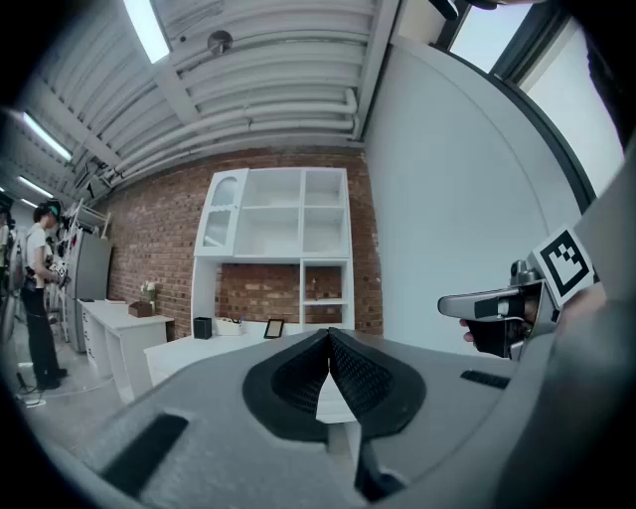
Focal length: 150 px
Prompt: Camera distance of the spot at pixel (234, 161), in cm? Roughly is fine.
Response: 132cm.

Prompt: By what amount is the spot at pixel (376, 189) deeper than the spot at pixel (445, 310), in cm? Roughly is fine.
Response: 105cm.

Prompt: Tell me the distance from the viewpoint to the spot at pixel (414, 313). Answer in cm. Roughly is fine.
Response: 72cm.

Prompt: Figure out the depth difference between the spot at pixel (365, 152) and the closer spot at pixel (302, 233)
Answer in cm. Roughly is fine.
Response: 54cm.

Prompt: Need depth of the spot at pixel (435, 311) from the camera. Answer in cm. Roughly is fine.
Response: 57cm.

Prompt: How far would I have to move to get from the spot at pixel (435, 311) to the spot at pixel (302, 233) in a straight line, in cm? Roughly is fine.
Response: 80cm.

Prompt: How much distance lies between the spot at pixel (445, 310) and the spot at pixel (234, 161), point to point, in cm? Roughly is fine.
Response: 193cm.

